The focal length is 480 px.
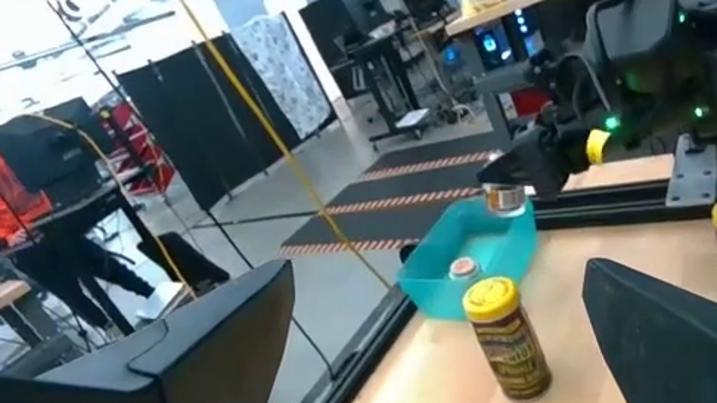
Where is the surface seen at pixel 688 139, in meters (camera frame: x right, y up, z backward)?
(0.461, 0.087, -0.632)

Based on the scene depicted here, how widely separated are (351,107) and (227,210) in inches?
78.83

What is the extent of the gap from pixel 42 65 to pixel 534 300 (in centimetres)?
540.1

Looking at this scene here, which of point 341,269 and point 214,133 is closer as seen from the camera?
point 341,269

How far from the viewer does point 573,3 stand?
2.163 m

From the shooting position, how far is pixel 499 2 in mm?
2085

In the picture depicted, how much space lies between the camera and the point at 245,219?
467.3 centimetres

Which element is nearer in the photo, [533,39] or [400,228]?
[533,39]

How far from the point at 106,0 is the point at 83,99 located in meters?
3.049

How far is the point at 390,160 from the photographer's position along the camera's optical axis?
4247mm

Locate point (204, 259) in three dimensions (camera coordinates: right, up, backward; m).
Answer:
(-1.013, -0.380, -3.237)

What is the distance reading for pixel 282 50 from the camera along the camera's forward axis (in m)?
6.140

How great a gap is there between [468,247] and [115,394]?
0.672m

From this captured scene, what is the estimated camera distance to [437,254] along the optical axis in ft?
2.148

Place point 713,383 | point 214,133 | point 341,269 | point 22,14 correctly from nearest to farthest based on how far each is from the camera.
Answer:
point 713,383, point 341,269, point 22,14, point 214,133

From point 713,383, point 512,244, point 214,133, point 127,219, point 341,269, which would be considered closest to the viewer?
point 713,383

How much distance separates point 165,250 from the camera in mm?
3022

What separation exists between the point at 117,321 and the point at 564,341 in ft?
10.057

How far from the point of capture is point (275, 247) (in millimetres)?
3647

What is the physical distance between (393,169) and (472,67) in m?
1.754

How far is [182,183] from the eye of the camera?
17.560 feet

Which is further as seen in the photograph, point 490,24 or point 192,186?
point 192,186

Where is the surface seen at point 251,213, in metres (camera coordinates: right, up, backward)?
(-1.033, -0.115, -4.746)
